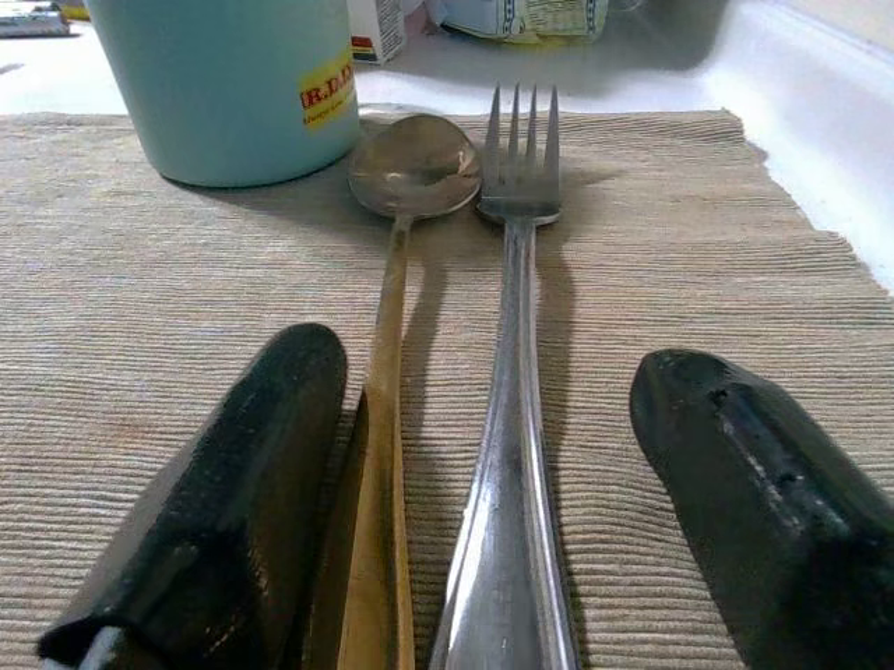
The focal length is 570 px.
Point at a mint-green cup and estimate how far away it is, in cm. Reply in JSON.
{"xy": [224, 83], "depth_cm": 14.0}
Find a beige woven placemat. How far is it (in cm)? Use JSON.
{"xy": [168, 306], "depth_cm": 12.3}
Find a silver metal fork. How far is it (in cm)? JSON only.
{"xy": [514, 418], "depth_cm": 9.6}
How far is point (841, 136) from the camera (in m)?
0.154
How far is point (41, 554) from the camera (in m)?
0.079
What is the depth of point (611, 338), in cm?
11.5
